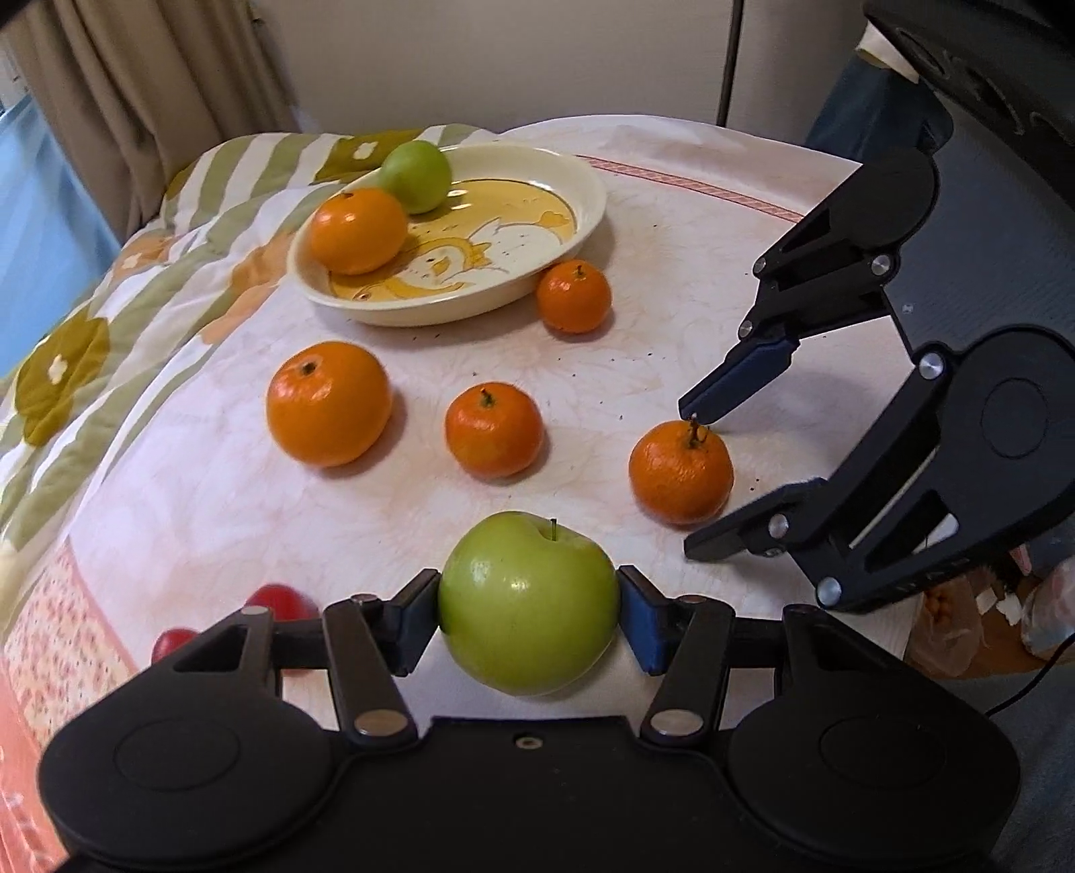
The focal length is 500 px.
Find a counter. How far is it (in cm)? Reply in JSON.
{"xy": [672, 222], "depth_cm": 29.2}
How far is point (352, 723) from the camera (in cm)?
6.0
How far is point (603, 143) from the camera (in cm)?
35.9
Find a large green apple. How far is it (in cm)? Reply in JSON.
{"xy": [528, 604], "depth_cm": 12.0}
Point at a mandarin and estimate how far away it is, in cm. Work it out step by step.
Location: (679, 473)
Edge pixels: (631, 491), (729, 456)
Apparent size = sqrt((729 - 631)^2 + (491 - 456)^2) = 104 px
True size ≈ 3.8 cm
Depth = focal length * true size / apparent size = 500 * 3.8 / 104 = 18.3 cm
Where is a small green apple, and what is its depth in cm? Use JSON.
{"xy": [417, 175], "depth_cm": 28.2}
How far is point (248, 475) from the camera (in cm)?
21.9
